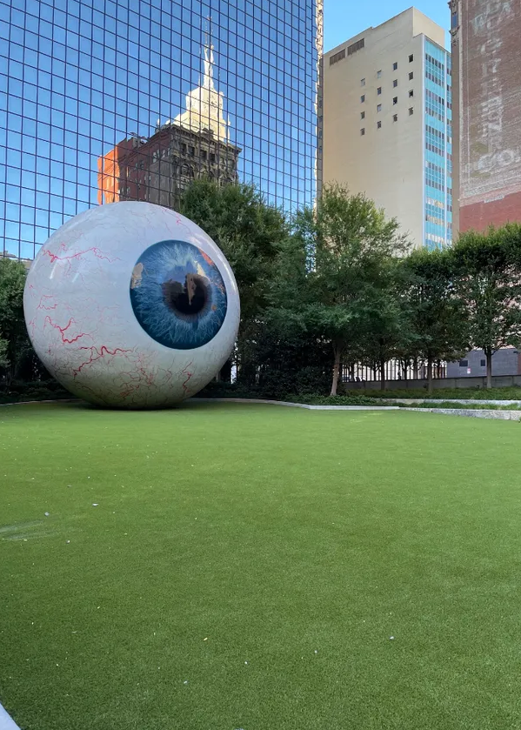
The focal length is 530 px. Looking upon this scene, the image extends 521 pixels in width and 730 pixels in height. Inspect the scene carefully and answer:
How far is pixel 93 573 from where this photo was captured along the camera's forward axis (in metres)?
3.66

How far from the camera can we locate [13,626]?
9.61 feet

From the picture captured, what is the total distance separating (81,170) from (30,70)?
28.7 feet

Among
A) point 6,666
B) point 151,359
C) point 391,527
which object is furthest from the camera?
point 151,359

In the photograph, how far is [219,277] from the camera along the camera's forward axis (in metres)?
18.1

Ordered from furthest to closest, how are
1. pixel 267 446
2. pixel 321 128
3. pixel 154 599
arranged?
pixel 321 128 > pixel 267 446 > pixel 154 599

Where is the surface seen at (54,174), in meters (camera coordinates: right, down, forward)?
(-18.60, -17.19, 47.70)

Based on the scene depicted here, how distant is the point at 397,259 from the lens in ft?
82.4

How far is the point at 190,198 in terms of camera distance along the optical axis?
3039 centimetres

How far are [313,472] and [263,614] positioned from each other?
13.7 feet

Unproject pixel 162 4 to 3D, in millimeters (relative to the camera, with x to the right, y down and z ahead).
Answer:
(-10262, -37599, 55443)

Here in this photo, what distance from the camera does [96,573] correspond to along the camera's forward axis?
3.65 metres

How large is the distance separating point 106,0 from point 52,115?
13906 mm

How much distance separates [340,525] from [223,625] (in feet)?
6.70

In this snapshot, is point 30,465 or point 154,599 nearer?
point 154,599

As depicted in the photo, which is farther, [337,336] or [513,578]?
[337,336]

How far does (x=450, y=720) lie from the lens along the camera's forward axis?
2.14 m

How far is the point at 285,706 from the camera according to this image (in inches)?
87.7

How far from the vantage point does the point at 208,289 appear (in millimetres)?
17575

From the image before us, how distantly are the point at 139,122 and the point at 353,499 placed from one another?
5531 centimetres

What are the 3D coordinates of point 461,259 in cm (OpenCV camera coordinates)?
(1038, -544, 2730)

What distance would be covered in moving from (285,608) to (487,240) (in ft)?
88.8
